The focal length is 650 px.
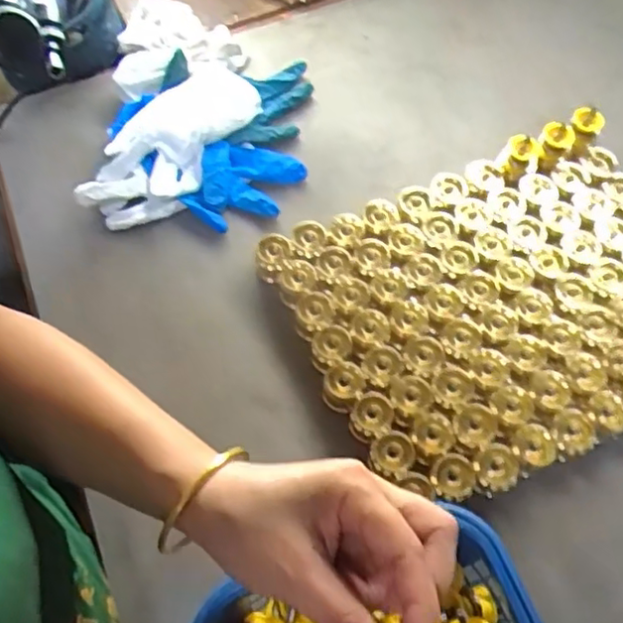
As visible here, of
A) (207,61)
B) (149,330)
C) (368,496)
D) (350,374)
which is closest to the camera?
(368,496)

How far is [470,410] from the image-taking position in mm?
477

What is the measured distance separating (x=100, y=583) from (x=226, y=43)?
49.2 cm

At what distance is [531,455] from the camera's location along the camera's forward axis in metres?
0.464

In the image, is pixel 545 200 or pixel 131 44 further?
pixel 131 44

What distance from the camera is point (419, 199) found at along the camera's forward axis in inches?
21.91

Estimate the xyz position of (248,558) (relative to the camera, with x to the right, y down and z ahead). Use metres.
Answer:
(-0.027, 0.105, 0.276)

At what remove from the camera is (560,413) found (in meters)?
0.474

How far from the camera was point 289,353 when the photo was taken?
524 millimetres

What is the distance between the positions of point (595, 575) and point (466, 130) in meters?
0.380

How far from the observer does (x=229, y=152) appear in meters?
0.577

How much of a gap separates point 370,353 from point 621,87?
13.36 inches

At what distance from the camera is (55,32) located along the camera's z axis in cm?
57.9

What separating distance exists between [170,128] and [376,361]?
0.917 ft

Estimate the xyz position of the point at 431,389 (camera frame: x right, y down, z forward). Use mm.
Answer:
(89, 58, 484)

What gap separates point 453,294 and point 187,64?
33.1 centimetres

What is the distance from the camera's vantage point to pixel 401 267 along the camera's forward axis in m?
0.530

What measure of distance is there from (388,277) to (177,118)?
0.789 ft

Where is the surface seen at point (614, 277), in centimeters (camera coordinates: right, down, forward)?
(24.3, -2.7, 52.1)

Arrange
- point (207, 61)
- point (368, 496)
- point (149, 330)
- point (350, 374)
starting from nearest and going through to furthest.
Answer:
point (368, 496) < point (350, 374) < point (149, 330) < point (207, 61)

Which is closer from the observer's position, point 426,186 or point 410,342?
point 410,342

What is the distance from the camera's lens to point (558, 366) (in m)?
0.491

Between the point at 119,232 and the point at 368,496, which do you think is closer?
the point at 368,496
